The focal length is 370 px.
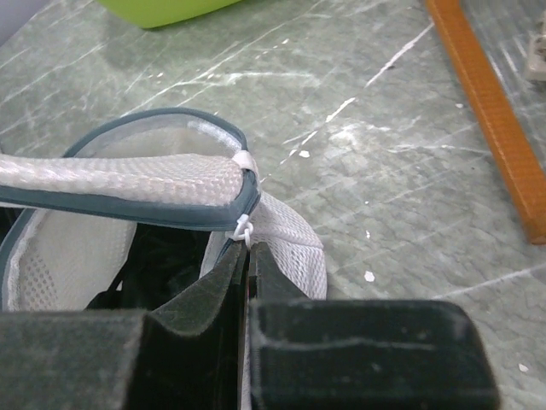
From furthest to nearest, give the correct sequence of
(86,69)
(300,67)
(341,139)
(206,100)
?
(86,69) → (206,100) → (300,67) → (341,139)

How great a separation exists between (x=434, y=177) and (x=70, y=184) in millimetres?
235

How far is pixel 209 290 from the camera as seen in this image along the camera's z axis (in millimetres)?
90

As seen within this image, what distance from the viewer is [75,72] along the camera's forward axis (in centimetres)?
46.3

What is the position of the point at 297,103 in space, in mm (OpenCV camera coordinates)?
(21, -90, 328)

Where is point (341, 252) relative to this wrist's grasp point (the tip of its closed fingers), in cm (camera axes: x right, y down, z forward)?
(5.8, 1.6, 11.9)

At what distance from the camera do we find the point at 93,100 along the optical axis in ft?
1.407

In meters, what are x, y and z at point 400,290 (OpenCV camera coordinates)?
(0.084, 0.057, 0.246)

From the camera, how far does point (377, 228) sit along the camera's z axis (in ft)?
0.874

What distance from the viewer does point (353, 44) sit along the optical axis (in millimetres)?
331

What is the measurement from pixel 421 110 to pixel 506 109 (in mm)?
59

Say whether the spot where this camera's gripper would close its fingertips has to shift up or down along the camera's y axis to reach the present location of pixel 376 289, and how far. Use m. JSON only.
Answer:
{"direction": "down", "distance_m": 0.039}

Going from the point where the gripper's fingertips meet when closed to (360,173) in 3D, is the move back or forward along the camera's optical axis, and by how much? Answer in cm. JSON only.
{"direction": "forward", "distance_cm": 13.6}

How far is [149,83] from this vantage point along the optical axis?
0.405m

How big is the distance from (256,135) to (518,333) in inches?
9.38

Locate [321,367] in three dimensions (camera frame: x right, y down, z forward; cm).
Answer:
(0.4, 1.3, 3.0)

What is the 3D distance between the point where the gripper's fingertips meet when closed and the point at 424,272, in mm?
147

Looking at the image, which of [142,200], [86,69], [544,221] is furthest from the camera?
[86,69]

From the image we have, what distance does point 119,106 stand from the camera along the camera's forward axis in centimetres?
40.9

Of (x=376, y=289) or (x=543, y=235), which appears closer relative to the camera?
(x=543, y=235)

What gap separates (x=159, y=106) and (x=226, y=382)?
14.48 inches

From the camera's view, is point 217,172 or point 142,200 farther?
point 217,172

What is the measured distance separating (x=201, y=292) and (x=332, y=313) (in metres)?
0.060

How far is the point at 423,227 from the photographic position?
256 mm

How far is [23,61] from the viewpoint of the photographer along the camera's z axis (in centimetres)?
51.6

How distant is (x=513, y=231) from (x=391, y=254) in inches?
3.00

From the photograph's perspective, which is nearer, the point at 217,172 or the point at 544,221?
the point at 217,172
